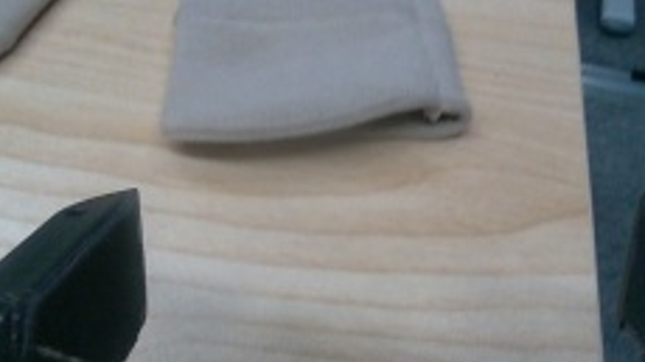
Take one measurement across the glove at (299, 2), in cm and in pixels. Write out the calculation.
True size ≈ 8.7 cm
Edges: (180, 2), (438, 2)
Size in pixels = 438 − 180 = 258 px
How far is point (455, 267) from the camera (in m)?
0.144
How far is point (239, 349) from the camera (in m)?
0.128
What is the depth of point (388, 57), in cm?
17.9
